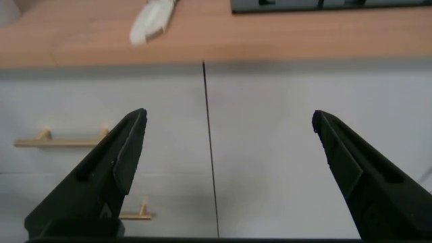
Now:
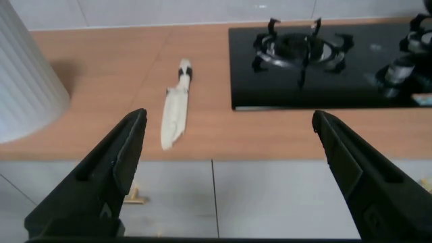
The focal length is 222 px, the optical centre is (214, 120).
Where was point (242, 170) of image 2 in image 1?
[247, 94]
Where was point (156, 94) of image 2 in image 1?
[133, 9]
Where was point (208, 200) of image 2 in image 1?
[203, 154]
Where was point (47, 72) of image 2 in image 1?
out of view
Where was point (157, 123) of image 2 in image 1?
[130, 27]
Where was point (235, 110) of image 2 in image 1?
[235, 13]
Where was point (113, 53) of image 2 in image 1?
out of view
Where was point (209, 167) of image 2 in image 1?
[201, 90]
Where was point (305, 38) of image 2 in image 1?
out of view
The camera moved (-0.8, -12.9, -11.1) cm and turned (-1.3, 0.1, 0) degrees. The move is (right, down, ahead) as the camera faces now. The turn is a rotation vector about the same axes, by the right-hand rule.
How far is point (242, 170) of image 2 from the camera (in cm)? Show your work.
In image 1: (247, 94)
Lens distortion: small
Without the rotation = (247, 94) rotated by (1.3, -0.1, 0) degrees = (247, 89)
Shift in y = 89 - 170 = -81 px
Pixels from centre = 89 - 120 = -31 px
Depth = (focal length × move down - pixels from centre × move ahead) / shift = (222 × (-12.9) - (-31) × (-11.1)) / (-81) = (-2863.8 - 344.1) / (-81) = -3207.9 / (-81) = 39.6 cm
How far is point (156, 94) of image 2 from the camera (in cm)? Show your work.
In image 1: (133, 9)
Lens distortion: small
Without the rotation = (133, 9) rotated by (1.3, -0.1, 0) degrees = (132, 3)
Shift in y = 3 - 94 = -91 px
Pixels from centre = 3 - 120 = -117 px
Depth = (focal length × move down - pixels from centre × move ahead) / shift = (222 × (-12.9) - (-117) × (-11.1)) / (-91) = (-2863.8 - 1298.7) / (-91) = -4162.5 / (-91) = 45.7 cm
